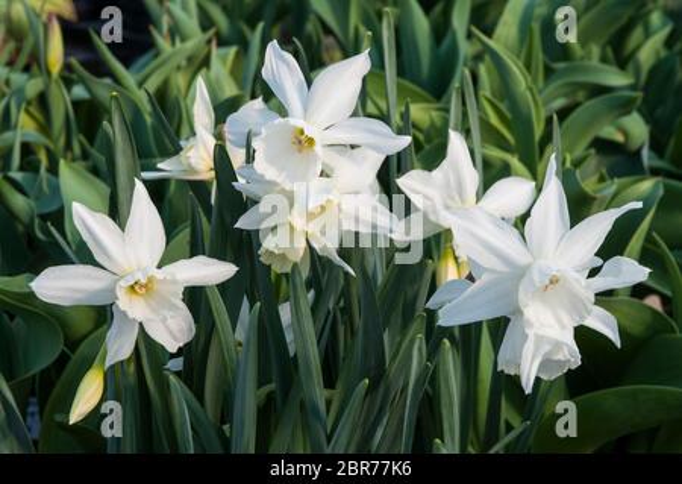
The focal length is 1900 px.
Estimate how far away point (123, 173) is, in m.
0.716
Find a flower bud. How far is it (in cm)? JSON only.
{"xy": [88, 392], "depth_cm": 69.7}
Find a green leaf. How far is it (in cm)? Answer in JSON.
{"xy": [308, 361], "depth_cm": 70.0}
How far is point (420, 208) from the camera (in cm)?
70.1
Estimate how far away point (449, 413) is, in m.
0.733
